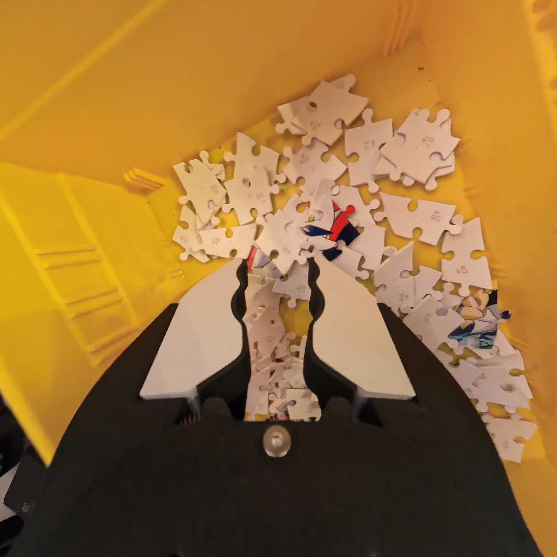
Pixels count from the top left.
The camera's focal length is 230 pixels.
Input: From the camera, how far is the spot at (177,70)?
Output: Roughly 9.0 cm.
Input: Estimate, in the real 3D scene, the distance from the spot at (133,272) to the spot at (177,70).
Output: Roughly 10.0 cm.
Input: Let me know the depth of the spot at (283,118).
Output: Roughly 13.1 cm.
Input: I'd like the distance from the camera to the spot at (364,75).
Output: Roughly 12.4 cm.
